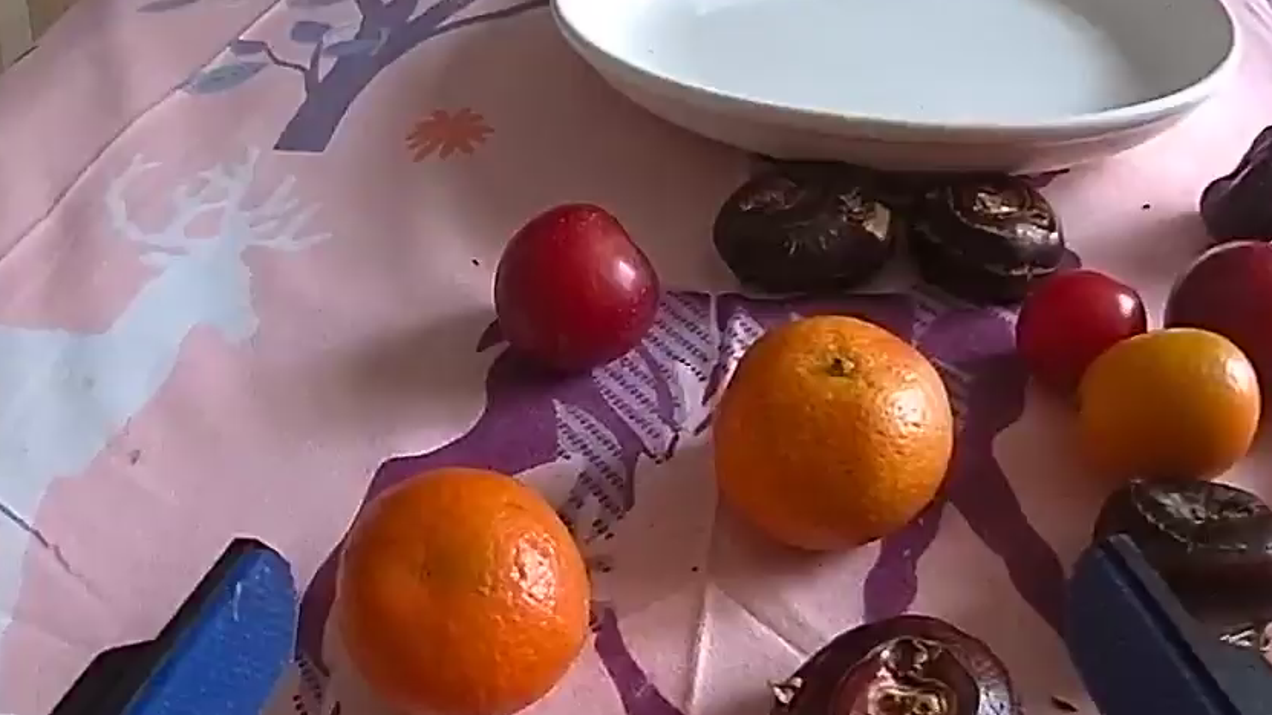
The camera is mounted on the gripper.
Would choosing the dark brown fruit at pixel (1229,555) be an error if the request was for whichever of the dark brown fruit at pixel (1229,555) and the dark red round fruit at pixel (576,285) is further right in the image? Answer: no
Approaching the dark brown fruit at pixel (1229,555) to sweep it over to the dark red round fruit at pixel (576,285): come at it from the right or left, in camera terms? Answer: right
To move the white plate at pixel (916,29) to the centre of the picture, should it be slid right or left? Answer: left
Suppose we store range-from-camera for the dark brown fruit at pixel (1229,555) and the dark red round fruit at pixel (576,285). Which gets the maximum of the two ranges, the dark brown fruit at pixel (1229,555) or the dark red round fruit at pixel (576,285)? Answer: the dark red round fruit
